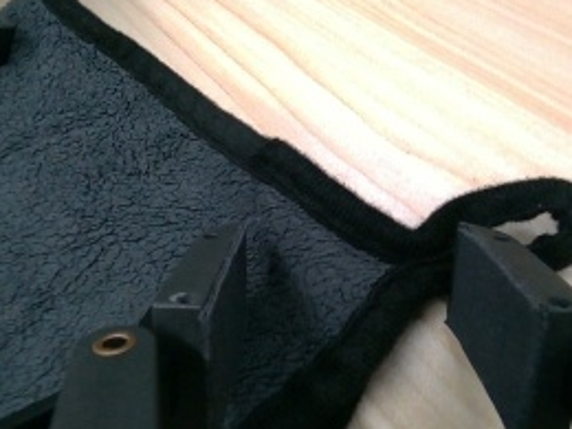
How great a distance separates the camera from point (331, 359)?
3.42 inches

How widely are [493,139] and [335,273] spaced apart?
7.1 cm

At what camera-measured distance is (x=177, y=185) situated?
121 millimetres

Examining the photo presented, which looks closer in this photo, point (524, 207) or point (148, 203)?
point (524, 207)

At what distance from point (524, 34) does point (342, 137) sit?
2.88 inches

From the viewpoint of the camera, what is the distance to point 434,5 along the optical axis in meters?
0.170

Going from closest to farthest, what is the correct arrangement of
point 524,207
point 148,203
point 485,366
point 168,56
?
point 485,366 → point 524,207 → point 148,203 → point 168,56

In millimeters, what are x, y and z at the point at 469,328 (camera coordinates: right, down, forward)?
(33, 20, 83)

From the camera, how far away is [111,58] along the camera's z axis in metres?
0.166

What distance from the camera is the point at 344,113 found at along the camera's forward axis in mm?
148

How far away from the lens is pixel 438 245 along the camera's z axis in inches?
3.82

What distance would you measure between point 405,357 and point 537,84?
0.332 ft

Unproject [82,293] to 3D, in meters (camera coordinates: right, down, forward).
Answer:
(-0.042, 0.017, 0.101)

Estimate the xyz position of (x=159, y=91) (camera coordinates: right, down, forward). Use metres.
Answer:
(-0.039, -0.038, 0.150)

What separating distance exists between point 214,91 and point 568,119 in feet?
0.358

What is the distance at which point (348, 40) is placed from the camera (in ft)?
0.543

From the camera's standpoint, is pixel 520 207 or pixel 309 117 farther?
pixel 309 117

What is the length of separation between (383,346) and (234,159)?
0.062m

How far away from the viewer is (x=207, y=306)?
69mm

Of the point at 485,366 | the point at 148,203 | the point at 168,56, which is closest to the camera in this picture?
the point at 485,366

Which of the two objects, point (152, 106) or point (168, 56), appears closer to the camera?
point (152, 106)

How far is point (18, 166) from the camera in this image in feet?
0.452

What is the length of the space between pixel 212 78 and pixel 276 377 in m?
0.111
